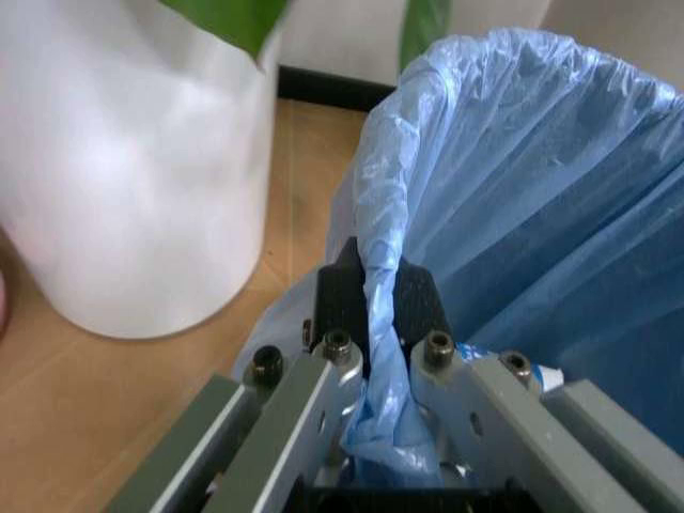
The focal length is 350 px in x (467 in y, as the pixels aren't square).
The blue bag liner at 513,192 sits nineteen centimetres from the camera.
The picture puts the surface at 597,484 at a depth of six centimetres.
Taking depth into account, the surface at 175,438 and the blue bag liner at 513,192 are nineteen centimetres apart.
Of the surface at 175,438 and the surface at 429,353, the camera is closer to the surface at 175,438.
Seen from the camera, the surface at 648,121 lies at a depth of seventeen centimetres.
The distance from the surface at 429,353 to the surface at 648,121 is sixteen centimetres.
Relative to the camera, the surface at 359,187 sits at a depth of twelve centimetres.
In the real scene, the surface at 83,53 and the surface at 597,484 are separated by thirty-three centimetres, point to point.
